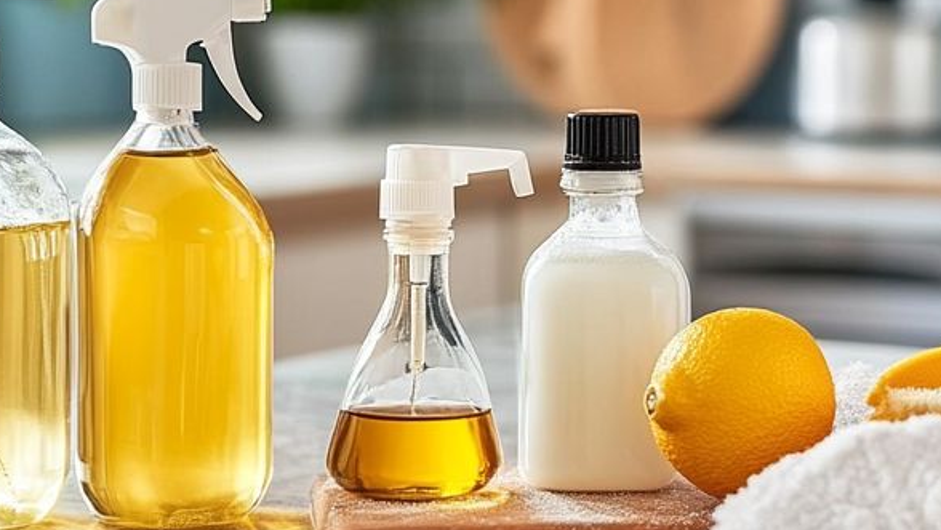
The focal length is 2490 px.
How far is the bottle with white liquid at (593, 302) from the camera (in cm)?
119.2
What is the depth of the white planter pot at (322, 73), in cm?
406.2
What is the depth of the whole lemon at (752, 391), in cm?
114.3
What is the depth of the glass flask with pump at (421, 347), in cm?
116.5
